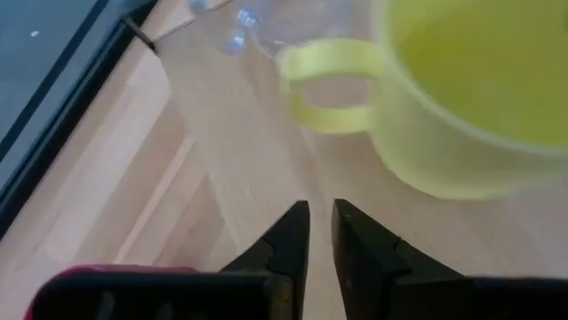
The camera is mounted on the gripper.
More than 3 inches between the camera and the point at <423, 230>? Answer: Yep
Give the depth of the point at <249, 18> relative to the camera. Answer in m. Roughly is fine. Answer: 0.21 metres
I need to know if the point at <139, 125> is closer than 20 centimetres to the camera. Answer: Nope
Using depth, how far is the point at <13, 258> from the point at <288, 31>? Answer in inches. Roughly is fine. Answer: 16 inches
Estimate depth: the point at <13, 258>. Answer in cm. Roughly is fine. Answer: 37 centimetres
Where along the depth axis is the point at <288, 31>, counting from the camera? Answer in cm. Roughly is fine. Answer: 20 centimetres
